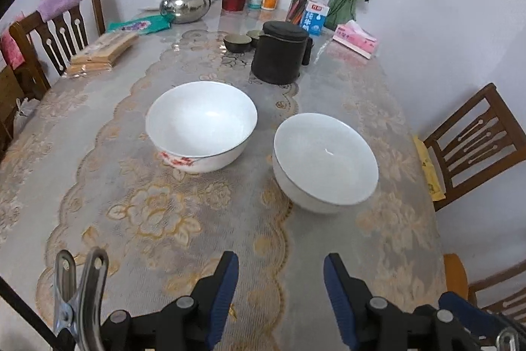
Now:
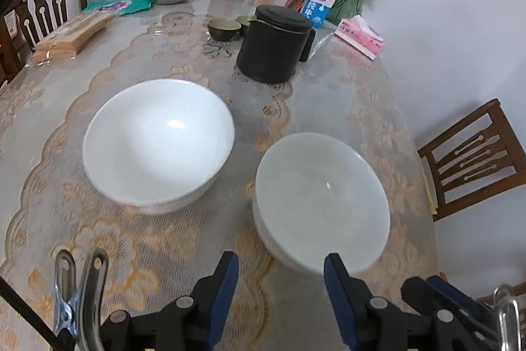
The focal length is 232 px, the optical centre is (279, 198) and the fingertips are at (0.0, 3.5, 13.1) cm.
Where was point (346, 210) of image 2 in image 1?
[343, 166]
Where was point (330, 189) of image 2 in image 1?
[328, 152]
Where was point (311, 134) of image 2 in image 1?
[311, 114]
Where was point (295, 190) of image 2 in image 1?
[303, 156]
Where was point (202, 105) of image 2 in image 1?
[231, 98]
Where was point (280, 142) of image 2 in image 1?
[289, 119]
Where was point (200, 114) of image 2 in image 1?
[230, 105]
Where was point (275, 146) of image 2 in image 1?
[284, 123]
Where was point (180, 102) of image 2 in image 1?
[213, 97]
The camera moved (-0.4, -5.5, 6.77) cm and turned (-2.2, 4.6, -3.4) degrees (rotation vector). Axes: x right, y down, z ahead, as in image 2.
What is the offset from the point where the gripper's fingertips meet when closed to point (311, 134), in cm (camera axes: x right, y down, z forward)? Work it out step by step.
In image 1: (311, 114)
Lens distortion: too large to triangulate
Estimated depth ≈ 20.1 cm
Right of the camera ≈ 2.9 cm
Down from the camera ≈ -5.7 cm
Offset = (right, down, depth) - fingertips = (2.9, -5.7, 20.1) - (0.0, 3.5, 13.1) = (2.9, -9.2, 7.0) cm
Would closing now pinch that exact spot? no
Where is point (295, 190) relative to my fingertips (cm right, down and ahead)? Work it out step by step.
In image 1: (303, 156)
Lens distortion: small
Without the rotation = (303, 156) rotated by (2.2, -4.6, 3.4) degrees = (287, 148)
Shift in y = 148 - 190 = -42 px
Pixels from centre = 148 - 198 = -50 px
Depth = (focal length × move down - pixels from centre × move ahead) / shift = (232 × (-5.5) - (-50) × 6.77) / (-42) = (-1276 - (-338.5)) / (-42) = -937.5 / (-42) = 22.3 cm
Right of the camera = (x - centre x) × depth / focal length = (295 - 279) × 22.3 / 232 = 1.5 cm
Down from the camera = (y - centre y) × depth / focal length = (190 - 198) × 22.3 / 232 = -0.8 cm
Offset = (right, down, depth) - fingertips = (1.5, -0.8, 22.3) - (0.0, 3.5, 13.1) = (1.5, -4.3, 9.2) cm
Would closing now pinch that exact spot? no
